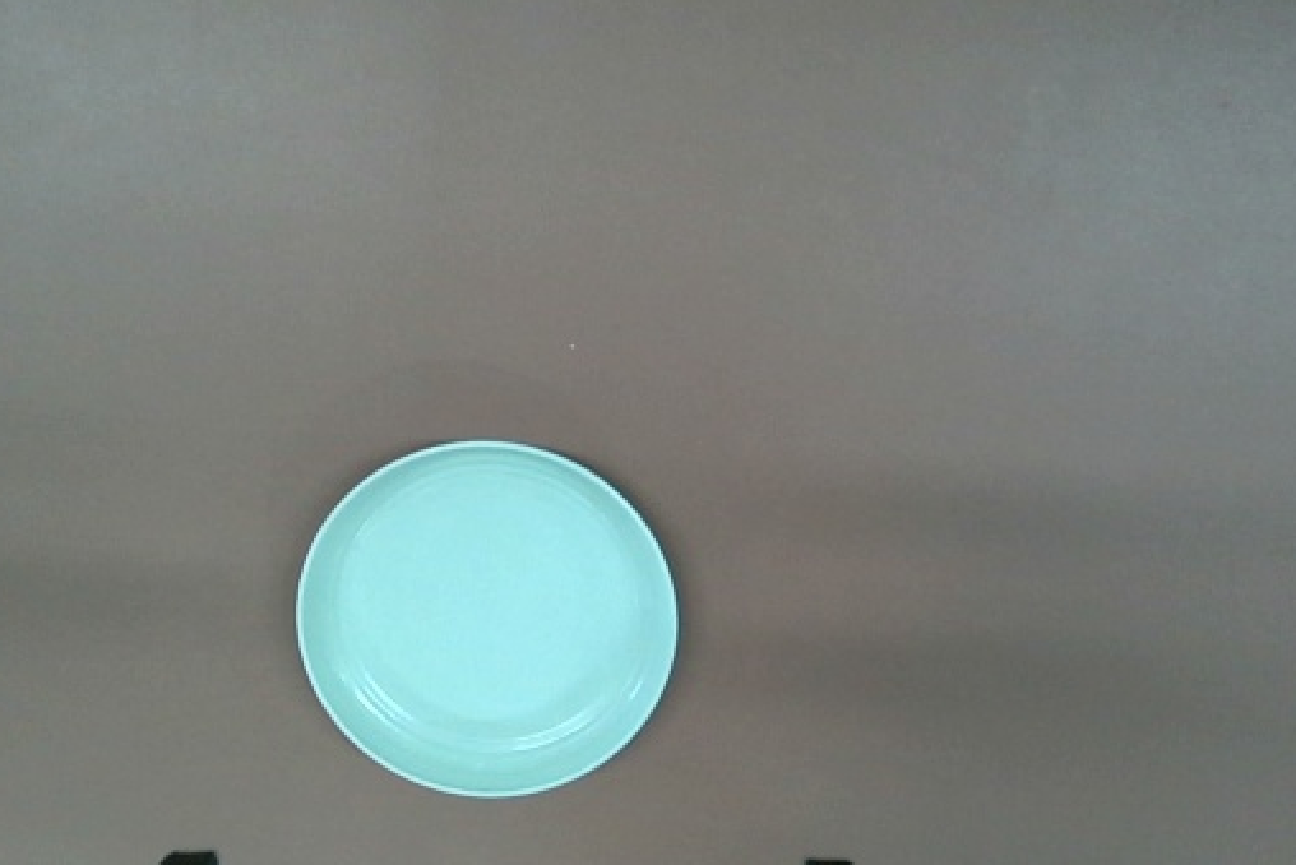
The real width of the green plate is roughly 19.9 cm.
